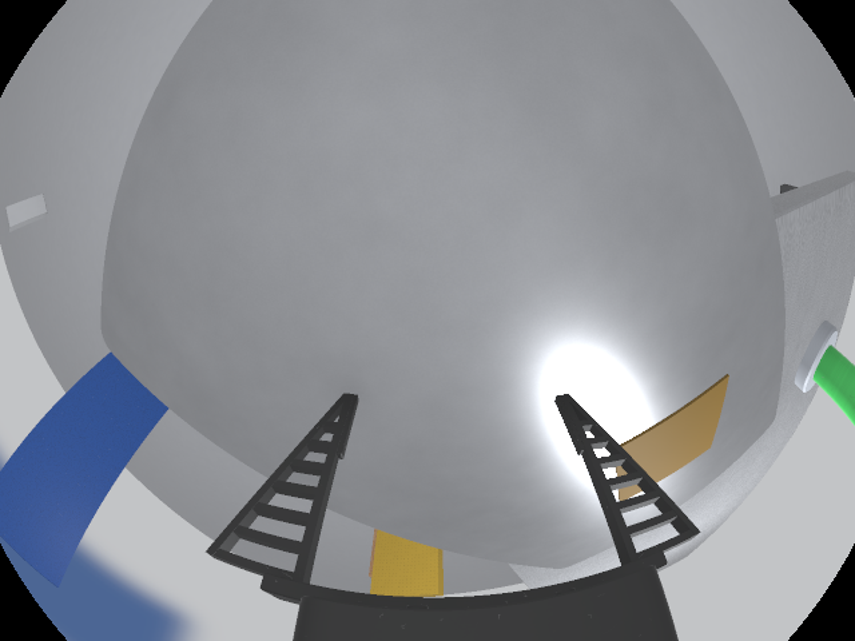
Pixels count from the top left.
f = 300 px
(1) Given the wrist camera frame, should the end effector be moved up or down to point directly at the tile at x=676, y=437? Format: JSON
Solution: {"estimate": "down"}
(2) Could you tell me how far to the left or right the tile at x=676, y=437 is from the fingers (inches)? Format: JSON Positive means right.
Solution: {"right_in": 6.9}
